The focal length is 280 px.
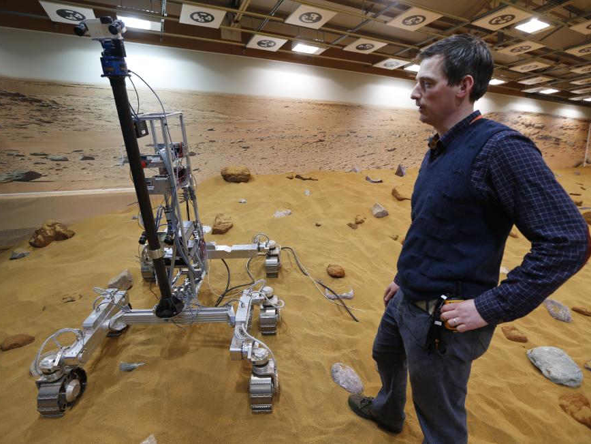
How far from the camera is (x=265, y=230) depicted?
4.21m

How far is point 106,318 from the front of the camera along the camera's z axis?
2180 millimetres

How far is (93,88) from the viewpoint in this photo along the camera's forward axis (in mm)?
4477

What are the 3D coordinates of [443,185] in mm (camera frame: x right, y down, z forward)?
(585, -145, 1119)

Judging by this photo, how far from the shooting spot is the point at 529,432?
1.85 metres

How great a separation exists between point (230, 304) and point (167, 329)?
617mm

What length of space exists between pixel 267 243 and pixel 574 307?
351 centimetres

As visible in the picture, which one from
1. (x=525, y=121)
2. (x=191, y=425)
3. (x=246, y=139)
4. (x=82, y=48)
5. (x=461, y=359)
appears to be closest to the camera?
(x=461, y=359)

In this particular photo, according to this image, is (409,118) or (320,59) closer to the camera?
(320,59)

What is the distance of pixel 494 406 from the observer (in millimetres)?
2026

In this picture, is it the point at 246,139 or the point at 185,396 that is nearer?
the point at 185,396

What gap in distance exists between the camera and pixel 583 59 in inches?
320

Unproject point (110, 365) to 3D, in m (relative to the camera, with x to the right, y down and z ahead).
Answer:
(-1.42, 1.11, 2.13)

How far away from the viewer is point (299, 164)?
6.62 meters

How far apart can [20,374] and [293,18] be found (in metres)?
5.20

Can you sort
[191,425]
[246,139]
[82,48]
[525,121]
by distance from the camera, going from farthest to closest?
[525,121]
[246,139]
[82,48]
[191,425]

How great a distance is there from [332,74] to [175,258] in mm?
5943

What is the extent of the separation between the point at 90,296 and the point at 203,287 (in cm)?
114

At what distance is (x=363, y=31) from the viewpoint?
6.04 meters

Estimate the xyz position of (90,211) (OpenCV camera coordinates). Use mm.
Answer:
(-3411, -168, 4587)

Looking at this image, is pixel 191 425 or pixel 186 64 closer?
pixel 191 425

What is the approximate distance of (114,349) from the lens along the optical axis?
2.28 meters

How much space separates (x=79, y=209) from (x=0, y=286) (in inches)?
68.2
